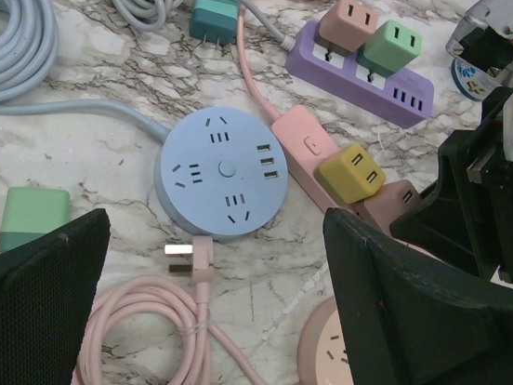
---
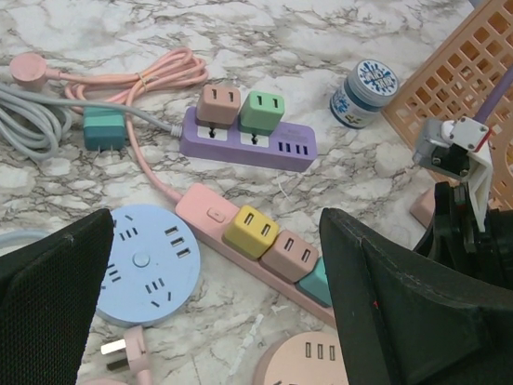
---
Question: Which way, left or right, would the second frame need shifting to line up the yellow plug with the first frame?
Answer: Right

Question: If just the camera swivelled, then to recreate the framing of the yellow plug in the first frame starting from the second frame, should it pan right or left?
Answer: Left

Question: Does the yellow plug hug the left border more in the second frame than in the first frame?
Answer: Yes

